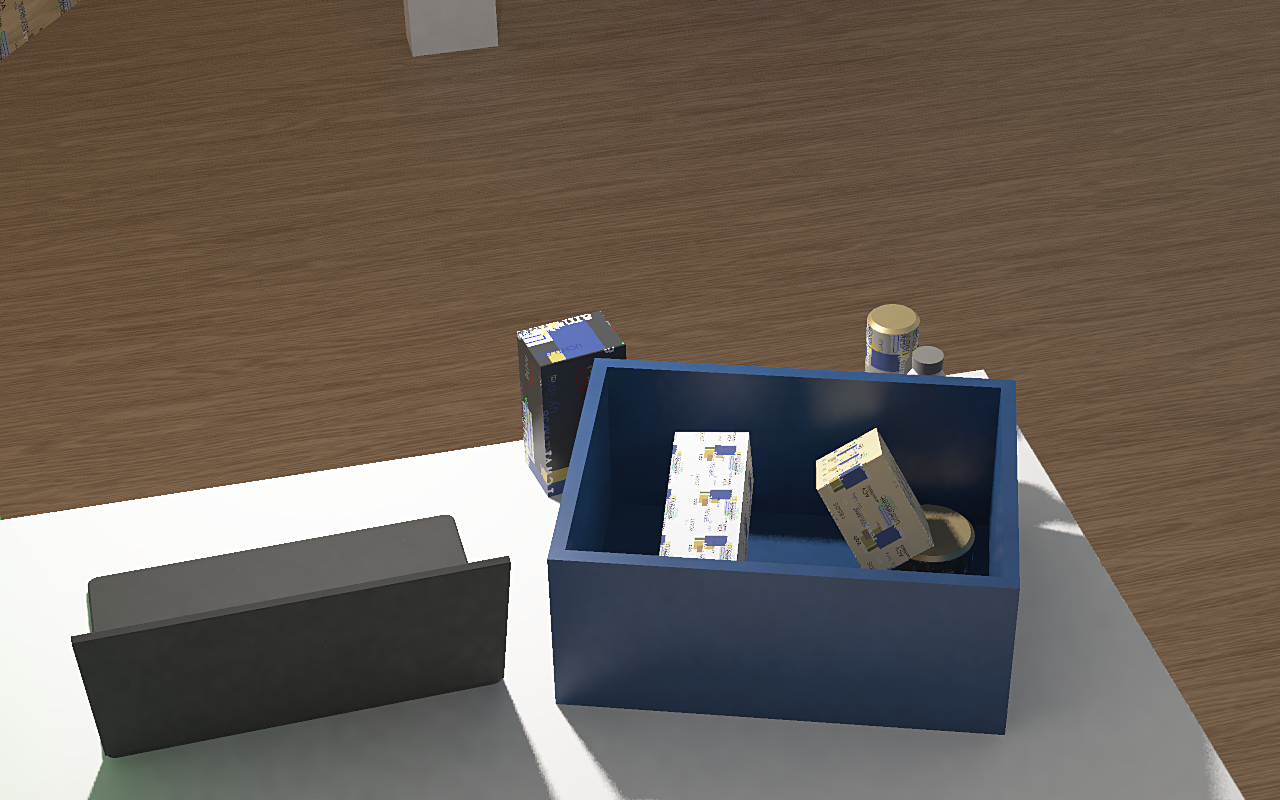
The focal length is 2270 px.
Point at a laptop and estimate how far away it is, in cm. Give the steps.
Position in the image: (290, 635)
Edge pixels: (80, 672), (508, 592)
Size in the image = sqrt((508 - 80)**2 + (672 - 592)**2) = 435 px
True size ~ 35.6 cm
Distance = focal length * true size / size in the image = 2270 * 35.6 / 435 = 185.8 cm
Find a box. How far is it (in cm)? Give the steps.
Position in the image: (873, 503)
Edge pixels: (837, 525), (907, 485)
Size in the image = sqrt((907 - 837)**2 + (525 - 485)**2) = 81 px
True size ~ 7.1 cm
Distance = focal length * true size / size in the image = 2270 * 7.1 / 81 = 199.0 cm
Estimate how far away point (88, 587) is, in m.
2.169
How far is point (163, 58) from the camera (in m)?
4.853
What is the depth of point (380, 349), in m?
3.956
